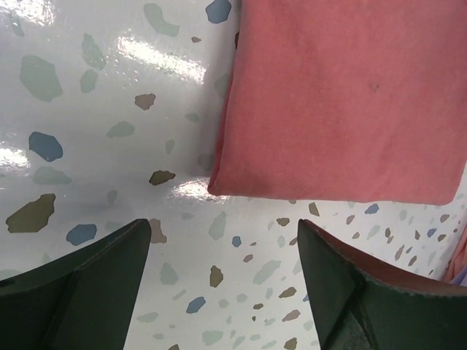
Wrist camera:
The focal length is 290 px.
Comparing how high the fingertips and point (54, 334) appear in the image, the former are higher.
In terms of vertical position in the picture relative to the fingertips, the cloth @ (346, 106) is further up.
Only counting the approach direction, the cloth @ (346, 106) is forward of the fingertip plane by 8.5 cm.
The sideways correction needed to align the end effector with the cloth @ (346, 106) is 8.3 cm to the right.
